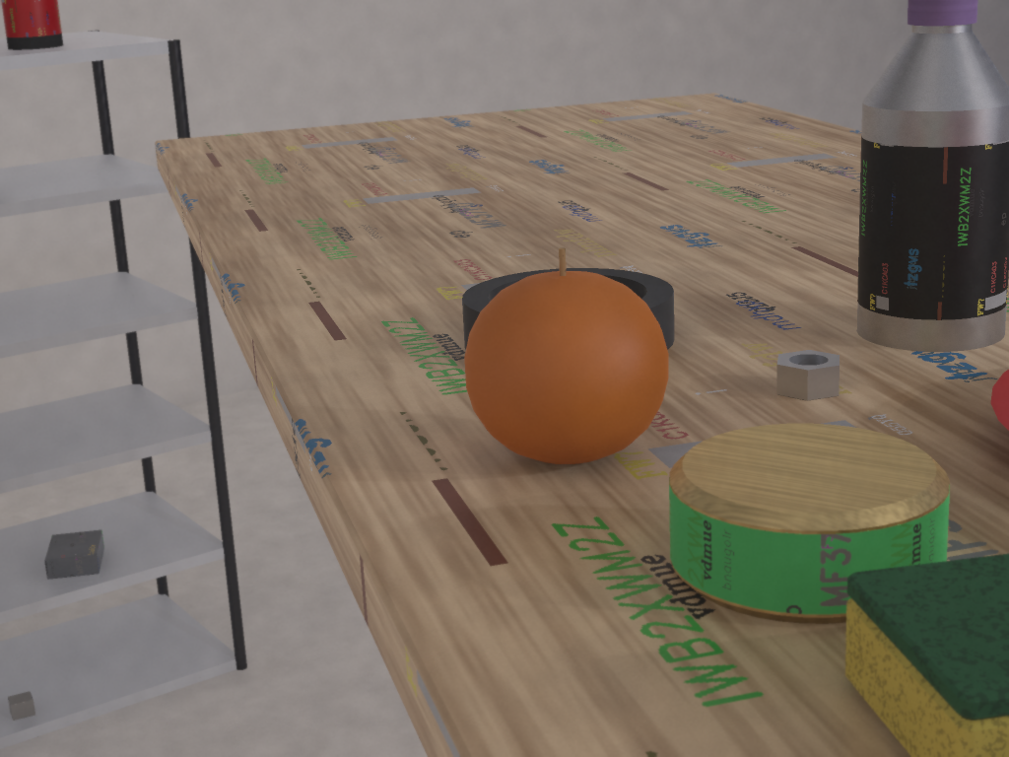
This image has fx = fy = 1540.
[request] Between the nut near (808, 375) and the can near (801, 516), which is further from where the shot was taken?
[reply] nut
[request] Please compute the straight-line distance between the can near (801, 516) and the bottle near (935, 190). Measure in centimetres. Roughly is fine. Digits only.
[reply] 29
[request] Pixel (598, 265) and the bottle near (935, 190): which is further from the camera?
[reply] pixel (598, 265)
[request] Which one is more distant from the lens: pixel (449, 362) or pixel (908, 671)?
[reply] pixel (449, 362)
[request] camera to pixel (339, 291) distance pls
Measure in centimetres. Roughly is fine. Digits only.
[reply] 86
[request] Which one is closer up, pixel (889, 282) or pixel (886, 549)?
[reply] pixel (886, 549)
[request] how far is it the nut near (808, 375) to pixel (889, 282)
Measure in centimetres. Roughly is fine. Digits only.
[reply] 9
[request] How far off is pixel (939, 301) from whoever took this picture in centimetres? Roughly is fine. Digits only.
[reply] 69
